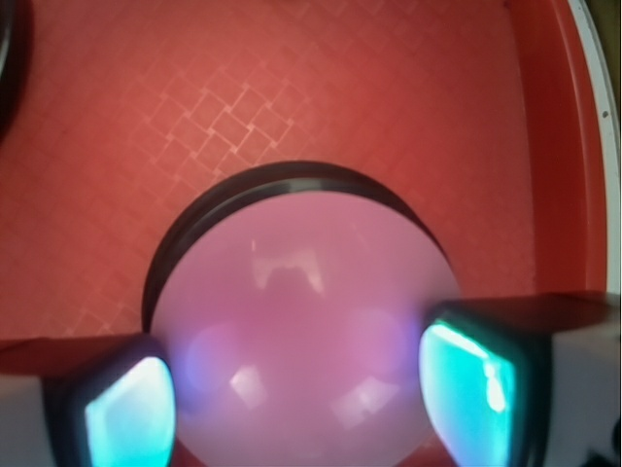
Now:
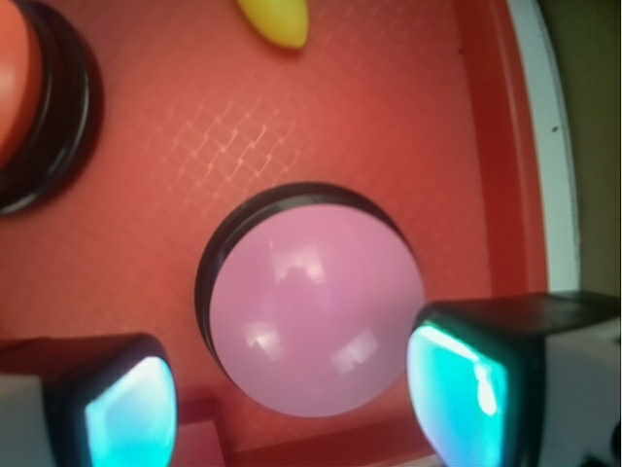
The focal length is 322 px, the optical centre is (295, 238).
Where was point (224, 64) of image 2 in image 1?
[194, 0]
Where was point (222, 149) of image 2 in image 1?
[186, 114]
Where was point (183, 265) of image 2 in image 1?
[130, 272]
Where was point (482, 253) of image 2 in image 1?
[526, 264]
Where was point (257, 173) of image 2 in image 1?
[233, 149]
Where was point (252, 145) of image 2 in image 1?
[228, 109]
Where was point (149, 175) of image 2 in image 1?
[85, 148]
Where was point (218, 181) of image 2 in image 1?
[179, 158]
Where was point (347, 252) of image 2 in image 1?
[360, 264]
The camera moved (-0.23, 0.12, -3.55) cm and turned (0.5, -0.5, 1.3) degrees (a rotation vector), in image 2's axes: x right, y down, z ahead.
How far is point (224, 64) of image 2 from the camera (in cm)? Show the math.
Same point in image 1: (194, 0)
Lens distortion: too large to triangulate
Estimated depth ≈ 12.4 cm
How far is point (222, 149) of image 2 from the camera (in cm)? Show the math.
Same point in image 1: (186, 114)
Lens distortion: small
With the camera's turn undone = (186, 114) rotated by (-0.5, 0.5, -1.3) degrees = (187, 120)
Disparity in x = 187 - 222 = -35 px
Pixels from centre = 187 - 295 = -108 px
Depth = (focal length · move right - pixels from centre · move ahead) / disparity = (322 · (-0.23) - (-108) · (-3.55)) / (-35) = (-74.06 - 383.4) / (-35) = -457.46 / (-35) = 13.1 cm
